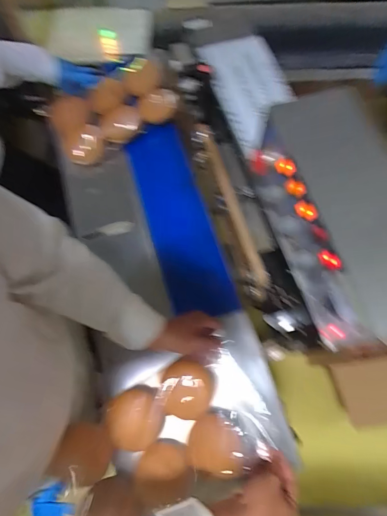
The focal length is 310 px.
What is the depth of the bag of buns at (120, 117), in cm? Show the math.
Edge pixels: (61, 148), (174, 92)
Actual span ≈ 30.5 cm
Span in the image = sqrt((174 - 61)^2 + (148 - 92)^2) = 126 px
Depth = focal length * actual span / span in the image = 310 * 30.5 / 126 = 75.0 cm
